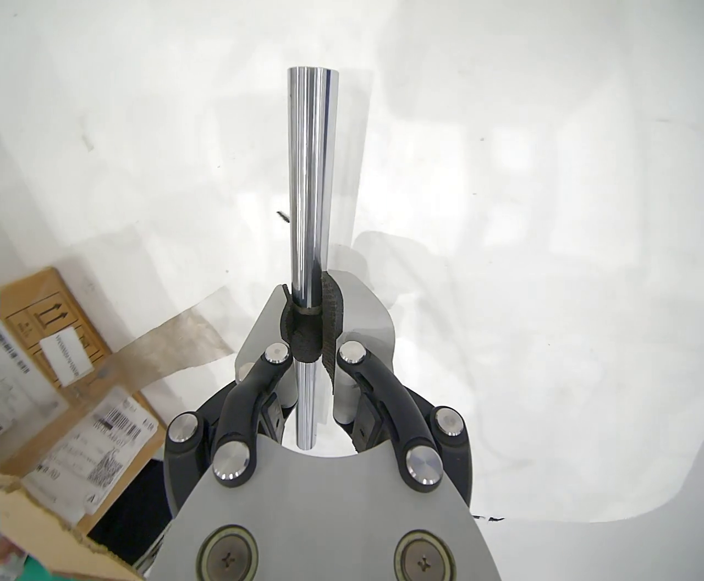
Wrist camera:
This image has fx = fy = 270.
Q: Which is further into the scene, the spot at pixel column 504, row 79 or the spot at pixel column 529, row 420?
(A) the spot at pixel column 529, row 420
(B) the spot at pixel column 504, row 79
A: A
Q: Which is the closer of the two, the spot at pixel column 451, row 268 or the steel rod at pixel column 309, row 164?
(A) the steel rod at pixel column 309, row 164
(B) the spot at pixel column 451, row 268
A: A
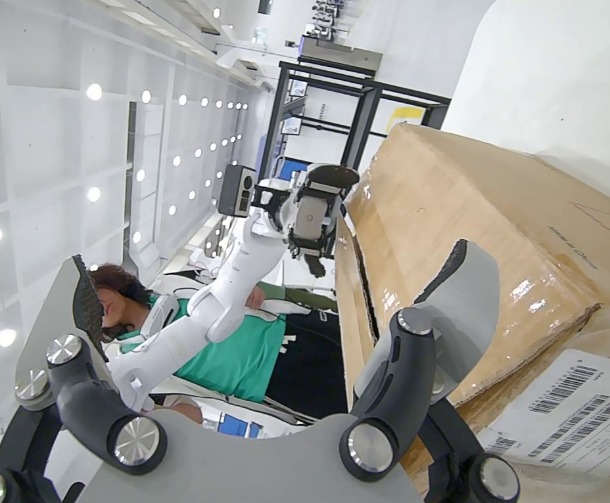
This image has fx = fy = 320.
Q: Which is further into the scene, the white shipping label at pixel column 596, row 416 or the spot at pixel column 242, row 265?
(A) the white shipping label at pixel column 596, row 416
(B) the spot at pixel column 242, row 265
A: B
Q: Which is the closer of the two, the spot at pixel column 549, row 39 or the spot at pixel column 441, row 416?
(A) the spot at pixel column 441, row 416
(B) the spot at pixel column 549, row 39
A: A
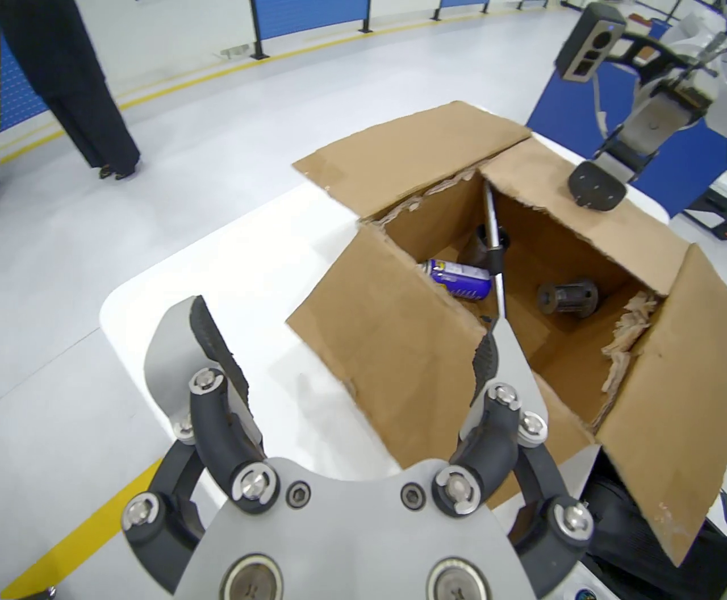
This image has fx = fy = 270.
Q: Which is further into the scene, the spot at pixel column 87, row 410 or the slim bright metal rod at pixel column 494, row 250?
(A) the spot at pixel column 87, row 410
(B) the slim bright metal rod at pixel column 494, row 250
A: A
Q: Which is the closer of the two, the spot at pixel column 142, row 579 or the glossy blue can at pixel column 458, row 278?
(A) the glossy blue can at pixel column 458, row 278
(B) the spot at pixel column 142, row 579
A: A
